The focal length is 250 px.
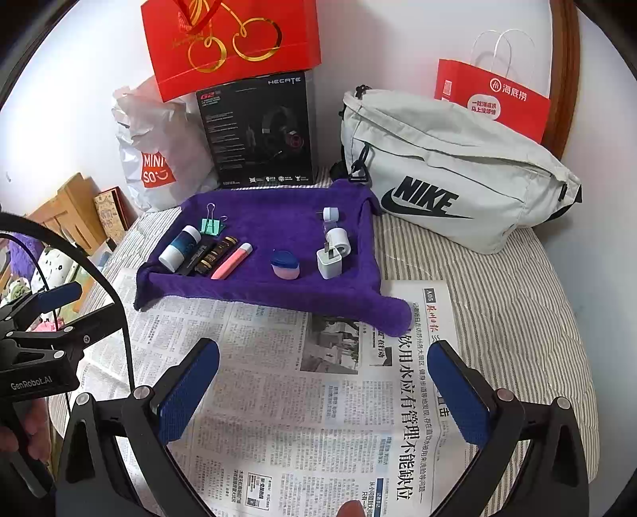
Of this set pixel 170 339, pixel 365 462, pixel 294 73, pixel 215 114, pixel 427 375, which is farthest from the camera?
pixel 215 114

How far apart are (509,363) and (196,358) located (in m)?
0.316

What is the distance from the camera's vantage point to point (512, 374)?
209 mm

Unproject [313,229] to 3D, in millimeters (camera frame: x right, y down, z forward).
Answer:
(-16, -65, 375)

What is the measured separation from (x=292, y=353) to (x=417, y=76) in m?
0.528

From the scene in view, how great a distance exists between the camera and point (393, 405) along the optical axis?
0.206 metres

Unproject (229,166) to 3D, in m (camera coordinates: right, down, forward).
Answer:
(-0.195, -0.216, 0.448)

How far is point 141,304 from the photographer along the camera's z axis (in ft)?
0.944

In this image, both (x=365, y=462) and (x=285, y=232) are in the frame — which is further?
(x=285, y=232)

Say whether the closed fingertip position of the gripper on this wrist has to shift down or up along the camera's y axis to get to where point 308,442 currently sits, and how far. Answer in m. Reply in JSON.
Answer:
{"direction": "down", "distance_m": 0.120}

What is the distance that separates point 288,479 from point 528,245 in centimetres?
51.7

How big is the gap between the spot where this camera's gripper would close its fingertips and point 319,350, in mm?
135

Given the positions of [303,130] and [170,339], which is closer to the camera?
[170,339]

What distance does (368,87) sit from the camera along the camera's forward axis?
0.330 meters

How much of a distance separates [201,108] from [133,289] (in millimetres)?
348

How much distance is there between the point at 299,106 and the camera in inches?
13.68

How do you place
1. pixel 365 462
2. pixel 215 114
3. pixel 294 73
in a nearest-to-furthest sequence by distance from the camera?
1. pixel 365 462
2. pixel 294 73
3. pixel 215 114

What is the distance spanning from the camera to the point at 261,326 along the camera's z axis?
10.89 inches

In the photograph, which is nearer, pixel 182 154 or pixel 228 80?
pixel 228 80

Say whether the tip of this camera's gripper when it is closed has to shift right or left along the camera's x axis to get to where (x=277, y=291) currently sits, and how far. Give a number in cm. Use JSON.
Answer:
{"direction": "left", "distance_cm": 5.2}

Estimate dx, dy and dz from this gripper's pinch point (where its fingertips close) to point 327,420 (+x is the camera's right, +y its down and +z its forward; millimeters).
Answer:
(2, 104, 71)

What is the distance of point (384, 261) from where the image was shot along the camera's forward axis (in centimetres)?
33.2

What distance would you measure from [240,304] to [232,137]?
32.2cm

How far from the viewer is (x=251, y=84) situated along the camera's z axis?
1.026 feet

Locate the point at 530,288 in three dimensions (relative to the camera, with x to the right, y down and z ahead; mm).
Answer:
(324, 28, 284)

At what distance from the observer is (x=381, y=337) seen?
0.851 ft

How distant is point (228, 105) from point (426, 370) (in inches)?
19.82
